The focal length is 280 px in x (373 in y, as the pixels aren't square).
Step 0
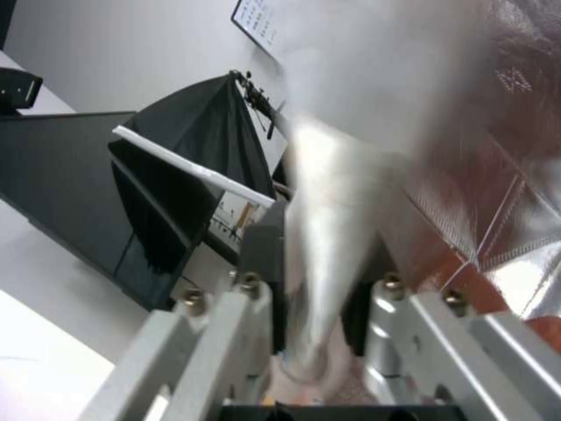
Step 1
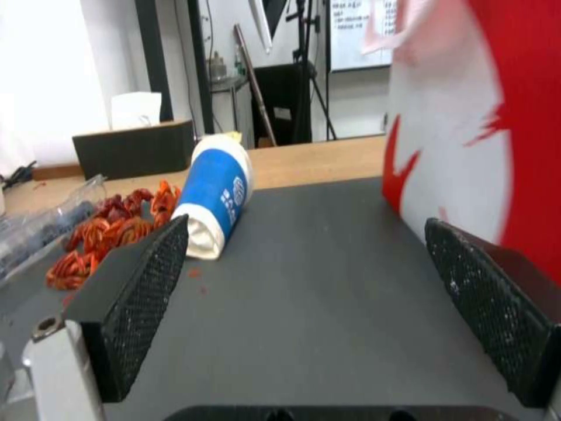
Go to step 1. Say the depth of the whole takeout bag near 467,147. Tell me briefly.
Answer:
About 198 mm from the camera.
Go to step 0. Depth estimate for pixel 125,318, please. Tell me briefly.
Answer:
Roughly 831 mm from the viewpoint.
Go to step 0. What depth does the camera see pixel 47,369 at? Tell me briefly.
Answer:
That's 728 mm.
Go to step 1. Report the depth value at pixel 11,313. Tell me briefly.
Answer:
It's about 286 mm away.
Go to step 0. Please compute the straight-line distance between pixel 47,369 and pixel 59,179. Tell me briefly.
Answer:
About 376 mm apart.
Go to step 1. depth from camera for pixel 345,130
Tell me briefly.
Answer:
Its depth is about 2593 mm.
